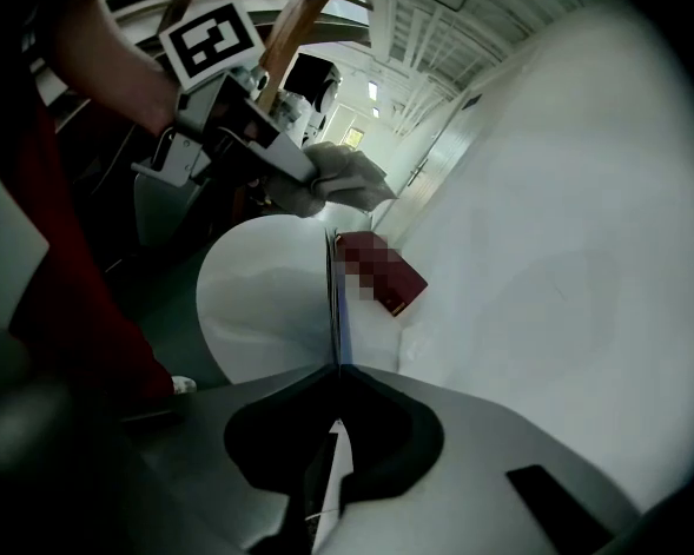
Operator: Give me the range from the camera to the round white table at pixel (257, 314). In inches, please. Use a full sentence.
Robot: The round white table at pixel (257, 314) appears at a camera distance of 9.2 inches.
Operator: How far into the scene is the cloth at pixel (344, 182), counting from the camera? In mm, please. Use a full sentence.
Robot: In camera coordinates, the cloth at pixel (344, 182) has a depth of 175 millimetres.
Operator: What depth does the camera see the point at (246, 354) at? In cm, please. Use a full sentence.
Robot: The camera sees the point at (246, 354) at a depth of 19.0 centimetres.
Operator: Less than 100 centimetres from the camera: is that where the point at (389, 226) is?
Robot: no
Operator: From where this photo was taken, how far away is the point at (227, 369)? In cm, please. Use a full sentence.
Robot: The range from the camera to the point at (227, 369) is 16.7 centimetres.
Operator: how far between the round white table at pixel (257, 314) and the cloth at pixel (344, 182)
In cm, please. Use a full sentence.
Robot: A straight line from the round white table at pixel (257, 314) to the cloth at pixel (344, 182) would be 20.5 centimetres long.
